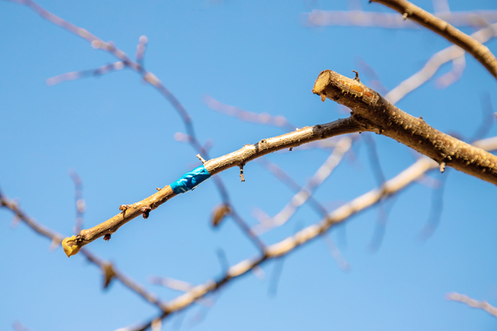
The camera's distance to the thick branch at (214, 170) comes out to 36 cm.
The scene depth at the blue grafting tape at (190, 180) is 35 cm.
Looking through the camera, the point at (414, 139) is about 39 cm away.
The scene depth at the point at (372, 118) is 36 cm.
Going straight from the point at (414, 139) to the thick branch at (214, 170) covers 19 cm.
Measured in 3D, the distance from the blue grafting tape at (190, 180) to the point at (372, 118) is 17 cm.
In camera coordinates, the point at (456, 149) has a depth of 40 cm.
